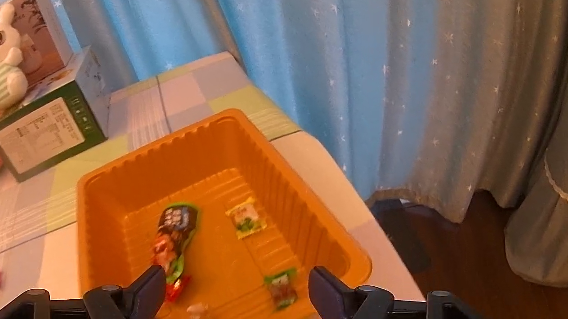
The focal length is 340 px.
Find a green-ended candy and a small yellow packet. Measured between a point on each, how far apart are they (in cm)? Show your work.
Green-ended candy: pixel (282, 291), depth ≈ 26.8 cm
Small yellow packet: pixel (246, 223), depth ≈ 33.5 cm
Gap across the image ≈ 5.8 cm
Depth gap = 33.5 − 26.8 = 6.7 cm
Total distance = √(gap across the image² + depth gap²) = √(5.8² + 6.7²) = 8.9 cm
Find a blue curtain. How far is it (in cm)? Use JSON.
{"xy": [328, 16], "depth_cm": 67.0}
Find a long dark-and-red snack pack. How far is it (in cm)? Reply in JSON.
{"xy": [173, 236], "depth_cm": 32.5}
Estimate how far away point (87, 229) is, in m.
0.311
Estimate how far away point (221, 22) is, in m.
0.661
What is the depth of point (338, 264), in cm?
23.4
